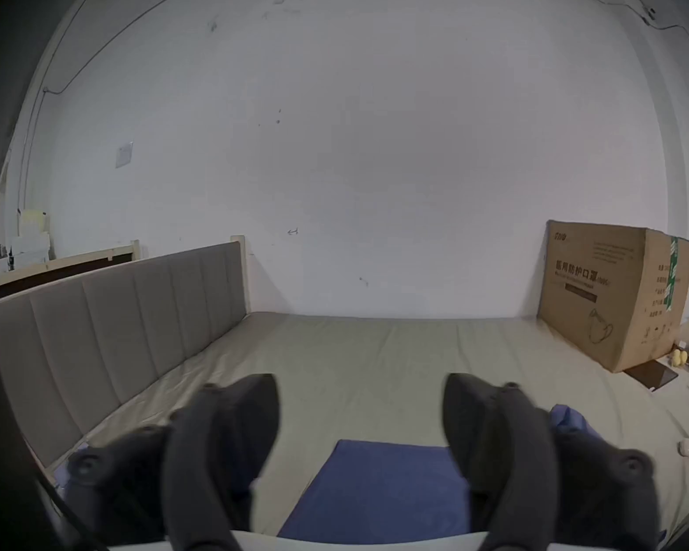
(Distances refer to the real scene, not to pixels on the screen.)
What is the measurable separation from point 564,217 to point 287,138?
1441 mm

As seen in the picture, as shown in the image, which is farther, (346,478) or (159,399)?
(159,399)

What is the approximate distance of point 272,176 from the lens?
109.3 cm

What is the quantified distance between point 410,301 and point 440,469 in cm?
82.2

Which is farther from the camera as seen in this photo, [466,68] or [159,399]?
[466,68]

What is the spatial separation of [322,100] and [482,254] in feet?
3.430

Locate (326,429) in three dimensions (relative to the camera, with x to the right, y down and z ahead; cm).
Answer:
(-4.3, 34.0, 48.5)

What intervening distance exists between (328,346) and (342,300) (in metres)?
0.333

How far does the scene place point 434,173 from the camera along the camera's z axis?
98.5cm

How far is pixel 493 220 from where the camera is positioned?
0.987 metres

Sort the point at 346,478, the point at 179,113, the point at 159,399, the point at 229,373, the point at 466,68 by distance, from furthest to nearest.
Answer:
the point at 179,113, the point at 466,68, the point at 229,373, the point at 159,399, the point at 346,478

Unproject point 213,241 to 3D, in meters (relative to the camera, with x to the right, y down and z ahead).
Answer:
(-0.701, -0.175, 1.208)

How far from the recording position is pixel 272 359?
772 millimetres

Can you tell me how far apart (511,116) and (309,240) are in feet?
3.814

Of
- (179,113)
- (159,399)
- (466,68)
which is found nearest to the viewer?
(159,399)

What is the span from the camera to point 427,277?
3.580ft

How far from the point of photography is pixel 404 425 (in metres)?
0.486

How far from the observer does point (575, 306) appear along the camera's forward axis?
28.88 inches

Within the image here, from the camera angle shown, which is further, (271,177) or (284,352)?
(271,177)

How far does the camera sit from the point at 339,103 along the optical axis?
0.972 meters

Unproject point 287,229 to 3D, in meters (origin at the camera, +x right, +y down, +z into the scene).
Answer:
(-0.270, -0.214, 1.138)

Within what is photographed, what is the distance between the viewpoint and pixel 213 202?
116.3cm

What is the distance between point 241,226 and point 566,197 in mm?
1676
